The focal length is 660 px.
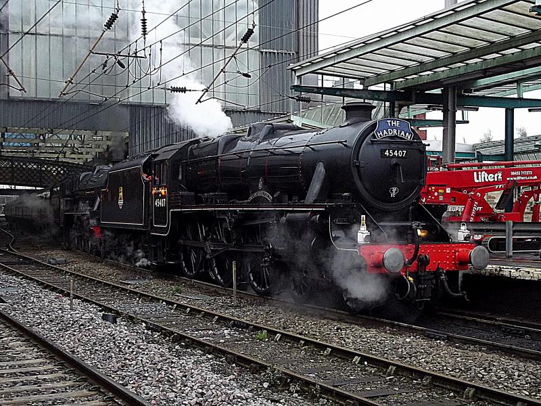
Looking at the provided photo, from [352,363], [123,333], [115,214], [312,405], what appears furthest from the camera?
[115,214]

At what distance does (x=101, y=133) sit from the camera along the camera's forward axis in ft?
120

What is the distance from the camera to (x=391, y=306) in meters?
11.3

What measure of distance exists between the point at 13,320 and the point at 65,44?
82.5 feet

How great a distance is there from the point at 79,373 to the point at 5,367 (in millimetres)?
969

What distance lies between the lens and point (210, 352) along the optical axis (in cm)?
812

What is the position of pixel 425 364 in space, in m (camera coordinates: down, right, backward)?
(1.81, 1.75, -7.45)

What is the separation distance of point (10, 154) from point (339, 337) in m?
46.2

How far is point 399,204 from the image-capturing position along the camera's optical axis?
36.0 ft

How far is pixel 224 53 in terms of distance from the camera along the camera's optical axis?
34.6 m

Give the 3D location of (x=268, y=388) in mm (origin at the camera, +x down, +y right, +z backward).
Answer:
(1855, -24, -6613)

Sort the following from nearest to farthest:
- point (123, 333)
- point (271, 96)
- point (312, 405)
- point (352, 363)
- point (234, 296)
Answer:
point (312, 405), point (352, 363), point (123, 333), point (234, 296), point (271, 96)

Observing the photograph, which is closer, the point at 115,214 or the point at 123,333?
the point at 123,333

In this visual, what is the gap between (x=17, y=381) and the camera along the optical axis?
21.5 feet

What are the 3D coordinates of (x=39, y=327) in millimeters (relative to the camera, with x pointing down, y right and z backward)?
(1811, -3353, -9609)

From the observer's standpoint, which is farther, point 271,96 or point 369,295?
point 271,96

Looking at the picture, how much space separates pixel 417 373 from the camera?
6.76 metres

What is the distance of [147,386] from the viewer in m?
6.61

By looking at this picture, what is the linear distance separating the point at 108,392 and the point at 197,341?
89.2 inches

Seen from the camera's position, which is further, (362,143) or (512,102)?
(512,102)

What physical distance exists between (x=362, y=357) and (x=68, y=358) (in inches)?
129

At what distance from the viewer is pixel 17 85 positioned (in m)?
31.3

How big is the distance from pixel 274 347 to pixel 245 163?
16.9 feet
